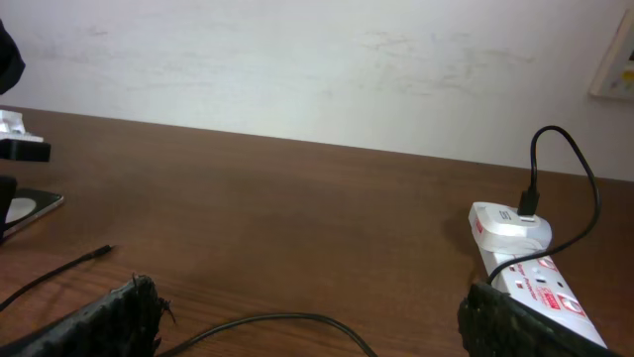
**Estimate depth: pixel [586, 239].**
41.5 centimeters

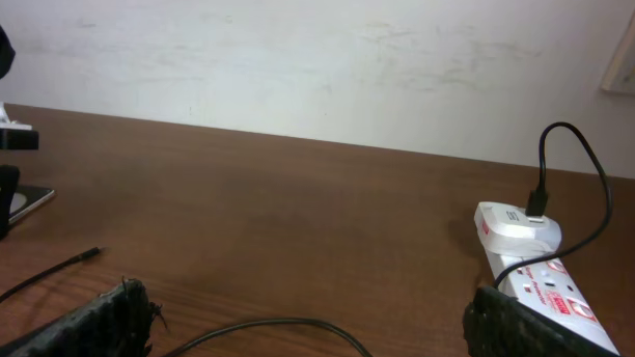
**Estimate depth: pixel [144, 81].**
64.5 centimeters

